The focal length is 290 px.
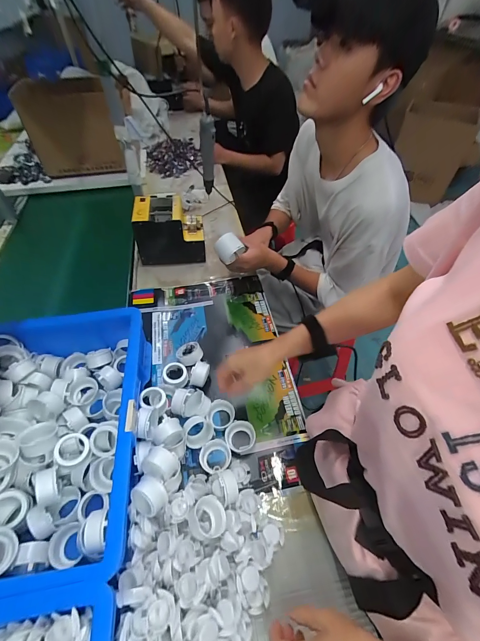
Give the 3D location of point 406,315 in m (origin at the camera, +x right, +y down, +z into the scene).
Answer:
(0.131, -0.004, 0.231)

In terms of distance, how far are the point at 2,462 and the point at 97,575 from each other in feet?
0.745

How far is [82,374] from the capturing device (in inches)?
22.89

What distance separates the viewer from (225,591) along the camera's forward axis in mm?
394

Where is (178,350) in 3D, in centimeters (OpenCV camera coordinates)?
(-13.6, 6.5, 64.8)

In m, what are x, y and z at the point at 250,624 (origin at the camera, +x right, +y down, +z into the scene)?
(0.014, 0.404, 0.387)

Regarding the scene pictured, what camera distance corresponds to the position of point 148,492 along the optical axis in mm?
421

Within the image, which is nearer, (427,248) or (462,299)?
(462,299)

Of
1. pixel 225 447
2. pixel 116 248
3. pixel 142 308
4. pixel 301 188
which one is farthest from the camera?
pixel 116 248

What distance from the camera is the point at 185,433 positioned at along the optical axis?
0.508m

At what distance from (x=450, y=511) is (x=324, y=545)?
0.347 m

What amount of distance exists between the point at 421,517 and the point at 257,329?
0.512m

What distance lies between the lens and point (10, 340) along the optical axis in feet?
1.804

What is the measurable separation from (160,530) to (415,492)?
378 millimetres

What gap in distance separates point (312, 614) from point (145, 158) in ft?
4.527

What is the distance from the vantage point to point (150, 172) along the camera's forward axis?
3.757 ft

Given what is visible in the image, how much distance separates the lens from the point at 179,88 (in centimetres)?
168.3

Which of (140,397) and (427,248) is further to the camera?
(140,397)

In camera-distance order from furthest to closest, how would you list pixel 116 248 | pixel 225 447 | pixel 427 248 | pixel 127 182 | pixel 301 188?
pixel 116 248
pixel 127 182
pixel 301 188
pixel 225 447
pixel 427 248

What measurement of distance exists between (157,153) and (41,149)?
39.6 centimetres

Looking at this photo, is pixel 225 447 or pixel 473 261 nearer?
pixel 473 261

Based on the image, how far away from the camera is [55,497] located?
42.3 cm

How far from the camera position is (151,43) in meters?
1.647
